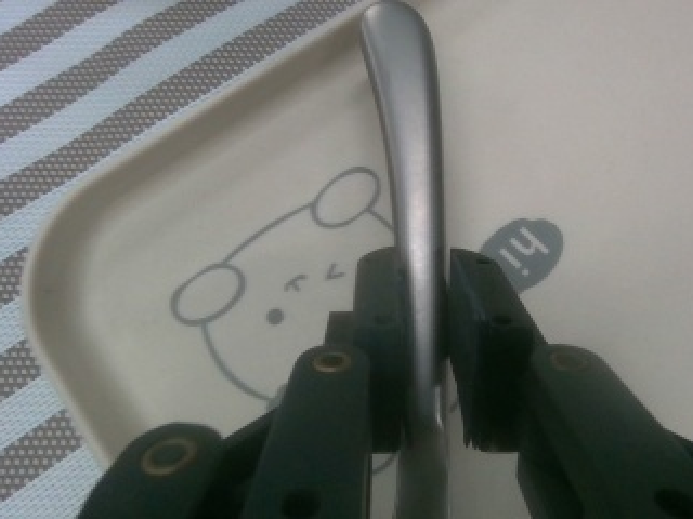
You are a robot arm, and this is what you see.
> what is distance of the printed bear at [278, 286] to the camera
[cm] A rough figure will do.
It's 13 centimeters away.
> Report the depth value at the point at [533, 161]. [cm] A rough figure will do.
Its depth is about 14 centimeters.
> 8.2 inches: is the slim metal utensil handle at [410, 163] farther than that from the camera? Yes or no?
no
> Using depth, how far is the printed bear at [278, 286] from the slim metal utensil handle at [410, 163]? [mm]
It's about 55 millimeters.
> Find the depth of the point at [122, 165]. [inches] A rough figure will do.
The point at [122, 165] sits about 5 inches away.
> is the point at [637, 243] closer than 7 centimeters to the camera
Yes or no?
no
